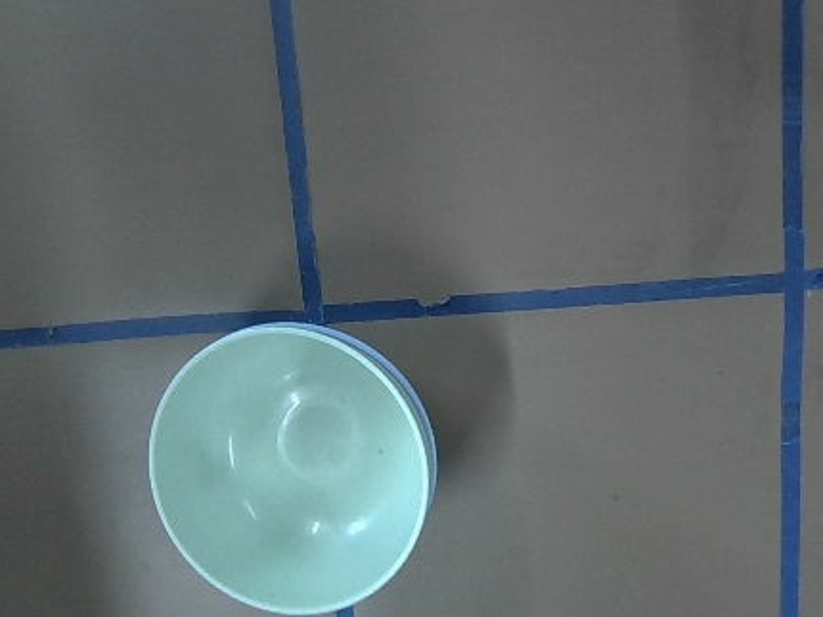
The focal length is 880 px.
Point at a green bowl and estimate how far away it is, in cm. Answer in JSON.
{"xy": [291, 443], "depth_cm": 46.1}
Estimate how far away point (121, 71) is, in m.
0.43
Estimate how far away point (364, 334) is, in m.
0.46
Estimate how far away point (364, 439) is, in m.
0.46
